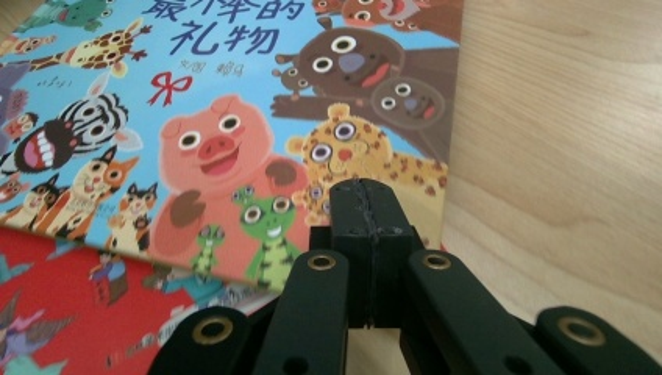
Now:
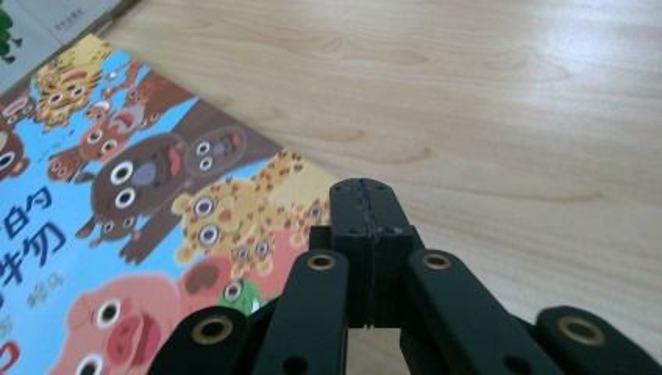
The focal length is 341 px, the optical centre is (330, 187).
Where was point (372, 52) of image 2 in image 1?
out of view
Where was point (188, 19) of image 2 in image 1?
out of view
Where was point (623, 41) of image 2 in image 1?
out of view
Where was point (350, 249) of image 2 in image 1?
on the gripper
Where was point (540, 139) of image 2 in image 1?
out of view
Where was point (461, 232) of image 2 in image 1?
out of view
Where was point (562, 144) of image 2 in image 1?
out of view
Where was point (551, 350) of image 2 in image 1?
on the gripper
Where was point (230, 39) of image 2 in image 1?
out of view
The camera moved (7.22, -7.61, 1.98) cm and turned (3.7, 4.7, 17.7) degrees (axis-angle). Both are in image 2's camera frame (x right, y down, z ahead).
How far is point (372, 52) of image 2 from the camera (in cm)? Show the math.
In image 1: out of view, so can't triangulate
Depth ~ 19.8 cm
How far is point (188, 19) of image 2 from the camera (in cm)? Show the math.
In image 1: out of view, so can't triangulate
Depth ~ 26.7 cm
